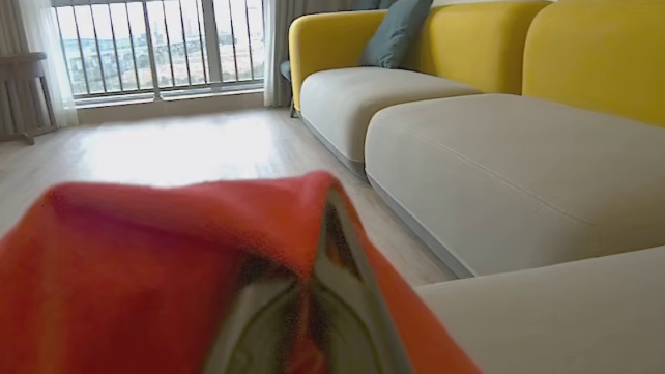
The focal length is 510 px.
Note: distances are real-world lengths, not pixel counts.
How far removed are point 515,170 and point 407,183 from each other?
457 mm

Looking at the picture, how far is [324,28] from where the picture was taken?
291.6 centimetres

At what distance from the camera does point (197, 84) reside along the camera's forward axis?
3.955 m

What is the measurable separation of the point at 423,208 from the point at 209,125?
221.8cm

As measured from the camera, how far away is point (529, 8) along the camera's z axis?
6.189 feet

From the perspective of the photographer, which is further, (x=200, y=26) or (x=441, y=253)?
(x=200, y=26)

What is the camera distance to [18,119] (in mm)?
3197

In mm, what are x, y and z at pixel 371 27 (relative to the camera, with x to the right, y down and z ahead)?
(227, -928, 2913)

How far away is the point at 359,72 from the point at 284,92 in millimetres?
1411

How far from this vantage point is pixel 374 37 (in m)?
2.899

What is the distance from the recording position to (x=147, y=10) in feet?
12.124

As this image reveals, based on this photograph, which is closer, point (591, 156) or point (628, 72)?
point (591, 156)

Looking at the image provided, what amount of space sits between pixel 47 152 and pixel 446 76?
7.464 ft

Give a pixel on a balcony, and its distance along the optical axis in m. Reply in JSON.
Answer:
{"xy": [156, 32], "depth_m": 3.766}

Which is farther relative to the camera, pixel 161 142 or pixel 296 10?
pixel 296 10

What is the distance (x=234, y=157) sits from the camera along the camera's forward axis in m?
2.568

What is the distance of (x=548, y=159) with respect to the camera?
1.043m

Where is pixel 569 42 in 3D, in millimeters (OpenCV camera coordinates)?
(735, -449, 1591)
